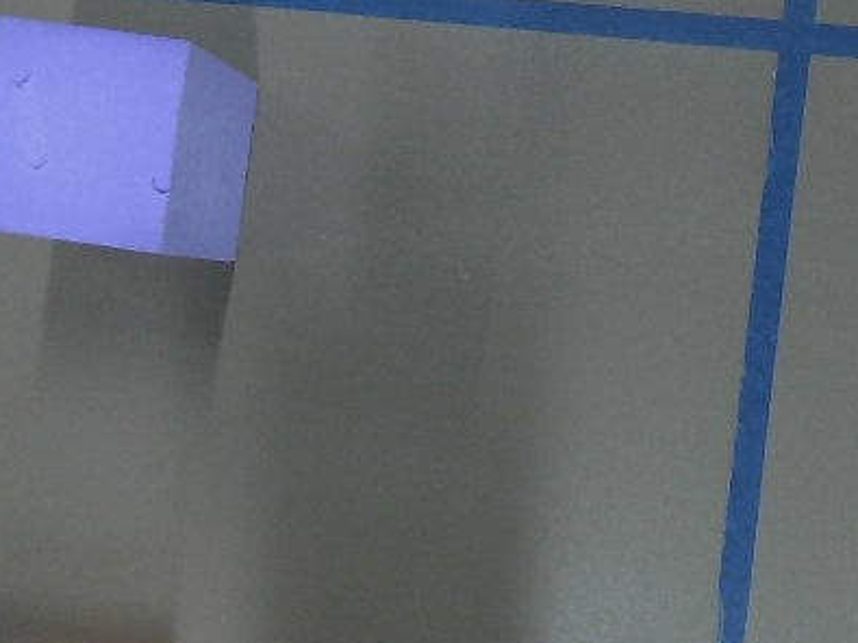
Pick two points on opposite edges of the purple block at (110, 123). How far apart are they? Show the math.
Actual span ≈ 5.8 cm
Opposite edges: (94, 242), (124, 33)
Span in pixels = √((124 - 94)² + (242 - 33)²) = 211 px
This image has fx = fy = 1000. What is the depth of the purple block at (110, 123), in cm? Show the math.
Depth = focal length × actual span / span in pixels = 1000 × 5.8 / 211 = 27.5 cm
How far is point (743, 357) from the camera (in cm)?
32.6
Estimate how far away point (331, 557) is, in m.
0.336
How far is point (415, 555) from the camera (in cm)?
33.4
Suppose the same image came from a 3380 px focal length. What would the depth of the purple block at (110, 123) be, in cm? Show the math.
Depth = focal length × actual span / span in pixels = 3380 × 5.8 / 211 = 92.9 cm
